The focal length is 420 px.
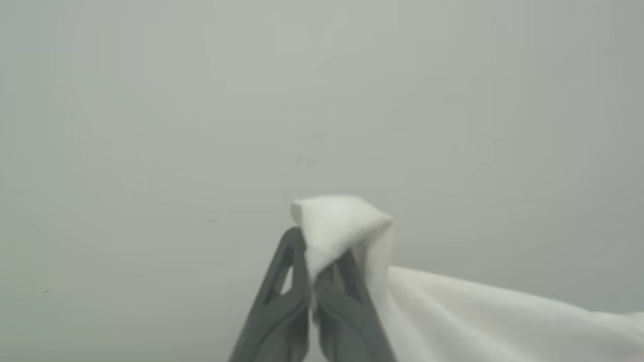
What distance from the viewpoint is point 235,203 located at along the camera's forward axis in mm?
533

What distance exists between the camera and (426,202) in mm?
545

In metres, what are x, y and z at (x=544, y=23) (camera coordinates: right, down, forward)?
(0.271, -0.193, 0.506)

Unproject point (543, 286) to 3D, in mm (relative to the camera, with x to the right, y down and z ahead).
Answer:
(321, 153, 582)

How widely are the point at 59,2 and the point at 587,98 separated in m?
0.647

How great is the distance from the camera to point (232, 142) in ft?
1.692

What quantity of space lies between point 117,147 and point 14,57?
15.0 centimetres

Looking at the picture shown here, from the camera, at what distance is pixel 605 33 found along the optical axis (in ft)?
1.680

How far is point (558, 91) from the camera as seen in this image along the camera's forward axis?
0.525 metres

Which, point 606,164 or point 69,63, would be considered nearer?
point 69,63

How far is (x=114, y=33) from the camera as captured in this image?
0.484 m

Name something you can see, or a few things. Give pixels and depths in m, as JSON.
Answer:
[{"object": "pale wall", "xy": [47, 86], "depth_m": 0.492}]

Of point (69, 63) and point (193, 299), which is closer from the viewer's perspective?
point (69, 63)

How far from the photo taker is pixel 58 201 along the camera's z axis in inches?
20.56

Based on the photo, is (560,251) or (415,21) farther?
(560,251)

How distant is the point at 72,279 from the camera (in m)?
0.546

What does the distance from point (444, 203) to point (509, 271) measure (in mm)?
146

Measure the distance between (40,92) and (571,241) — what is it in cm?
71.3
